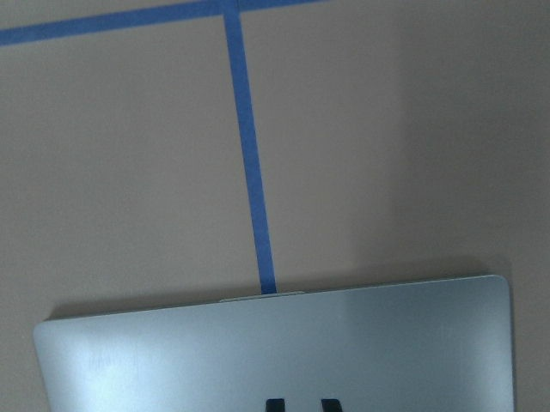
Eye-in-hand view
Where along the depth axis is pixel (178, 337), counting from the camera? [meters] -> 0.257 m
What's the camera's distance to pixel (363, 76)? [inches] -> 9.4 in
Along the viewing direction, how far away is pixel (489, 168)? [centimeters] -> 24.4 cm
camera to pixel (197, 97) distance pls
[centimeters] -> 24.4 cm
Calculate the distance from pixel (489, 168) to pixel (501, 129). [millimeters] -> 24 mm
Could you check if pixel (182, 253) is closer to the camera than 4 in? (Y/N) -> N
